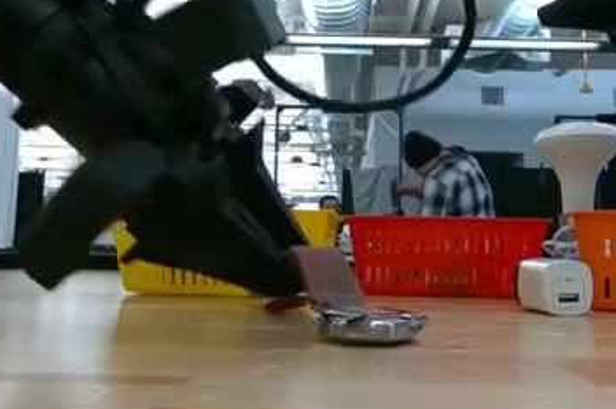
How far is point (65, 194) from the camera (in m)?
0.178
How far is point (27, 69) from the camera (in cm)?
23.4
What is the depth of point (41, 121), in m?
0.253
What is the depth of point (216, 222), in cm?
24.9
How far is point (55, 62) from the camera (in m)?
0.233
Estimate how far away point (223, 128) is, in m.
0.307
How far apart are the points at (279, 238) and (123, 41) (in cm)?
12.1
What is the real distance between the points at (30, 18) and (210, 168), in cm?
9.7
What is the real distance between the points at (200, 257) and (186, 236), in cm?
1.1
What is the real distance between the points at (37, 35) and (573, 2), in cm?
27.9
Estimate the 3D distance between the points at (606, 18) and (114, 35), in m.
0.298
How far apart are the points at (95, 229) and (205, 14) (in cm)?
9.5
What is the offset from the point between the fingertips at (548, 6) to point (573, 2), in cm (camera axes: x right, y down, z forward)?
0.7, 0.4, -2.0
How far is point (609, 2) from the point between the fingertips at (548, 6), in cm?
3.5
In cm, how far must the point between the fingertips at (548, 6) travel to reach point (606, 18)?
4.6
